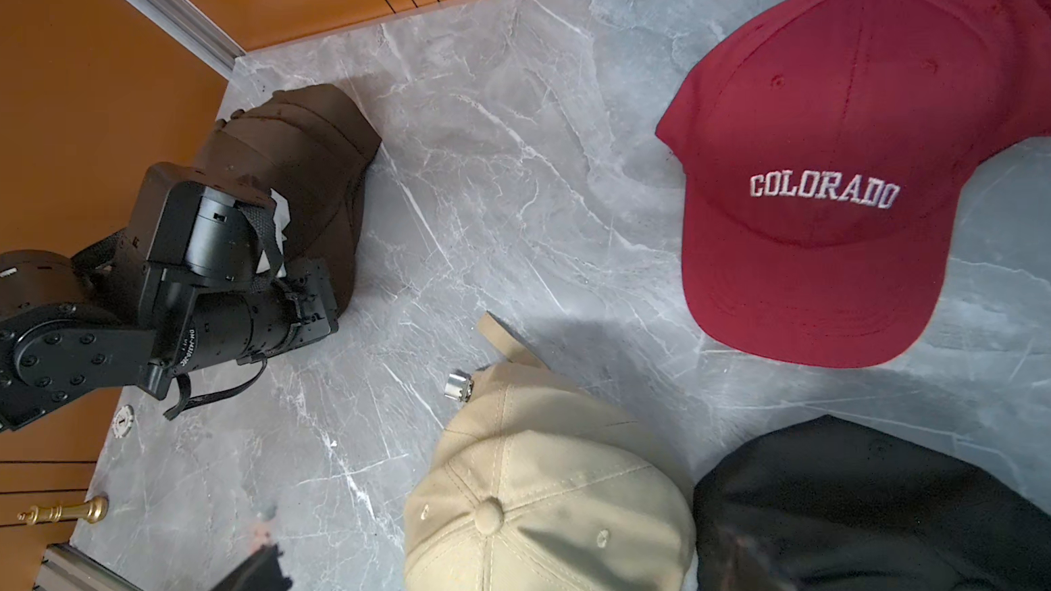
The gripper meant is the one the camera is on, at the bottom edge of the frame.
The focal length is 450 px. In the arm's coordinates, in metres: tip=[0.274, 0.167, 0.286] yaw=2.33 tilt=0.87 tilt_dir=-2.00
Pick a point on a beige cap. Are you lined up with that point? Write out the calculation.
Beige cap: at (548, 512)
Spot straight below the gripper: (636, 515)
Gap right in the image ≈ -0.039 m
Gap up in the image ≈ 0.001 m
Image right, in the arm's axes = (cos(yaw), sin(yaw)) = (cos(2.33), sin(2.33)) = (-0.688, 0.725)
Image up, in the arm's axes = (-sin(yaw), cos(yaw)) = (-0.725, -0.688)
Move = gap right · image right + gap up · image up = -0.039 · (-0.688, 0.725) + 0.001 · (-0.725, -0.688) = (0.026, -0.029) m
Target = tip + move = (0.274, 0.167) + (0.026, -0.029) = (0.300, 0.138) m
Length of the move = √(0.026² + (-0.029)²) = 0.039 m
Lined up (within 0.02 m)? 0.039 ≥ 0.02, so no
